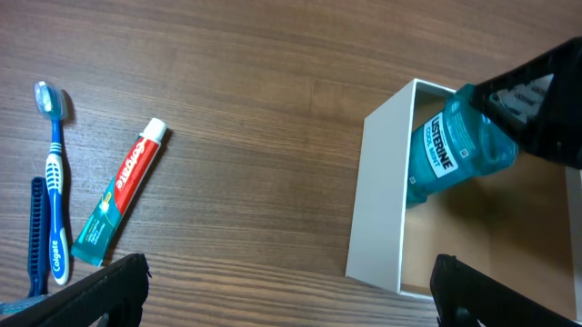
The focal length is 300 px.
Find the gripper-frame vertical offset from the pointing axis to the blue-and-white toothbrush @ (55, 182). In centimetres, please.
down 6.0 centimetres
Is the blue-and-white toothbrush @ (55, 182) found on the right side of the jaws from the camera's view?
no
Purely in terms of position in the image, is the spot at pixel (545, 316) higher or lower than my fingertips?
lower
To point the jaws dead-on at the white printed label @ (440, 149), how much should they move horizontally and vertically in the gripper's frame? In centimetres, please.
right 12.4 centimetres / down 2.4 centimetres
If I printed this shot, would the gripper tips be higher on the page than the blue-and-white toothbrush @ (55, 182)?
no
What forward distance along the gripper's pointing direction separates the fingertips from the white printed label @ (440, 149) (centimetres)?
around 15.4 centimetres
